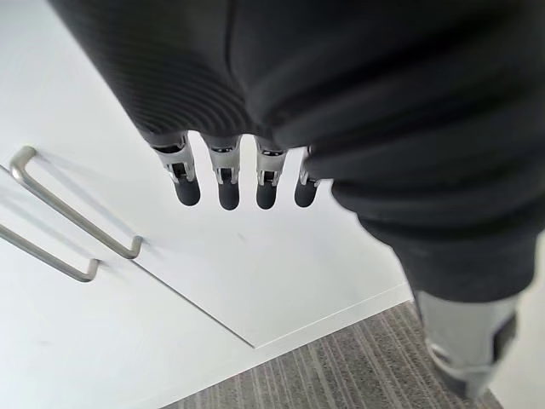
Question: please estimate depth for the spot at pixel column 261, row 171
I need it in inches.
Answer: ~6 in.

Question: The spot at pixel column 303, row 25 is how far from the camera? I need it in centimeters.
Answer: ~5 cm.

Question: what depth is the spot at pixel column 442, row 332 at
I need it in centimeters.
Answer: ~9 cm.

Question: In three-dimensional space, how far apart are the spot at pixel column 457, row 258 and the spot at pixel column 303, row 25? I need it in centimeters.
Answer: ~7 cm.

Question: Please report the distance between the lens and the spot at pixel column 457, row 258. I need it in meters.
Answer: ~0.07 m.

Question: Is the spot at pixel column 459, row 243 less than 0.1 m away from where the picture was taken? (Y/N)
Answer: Y.

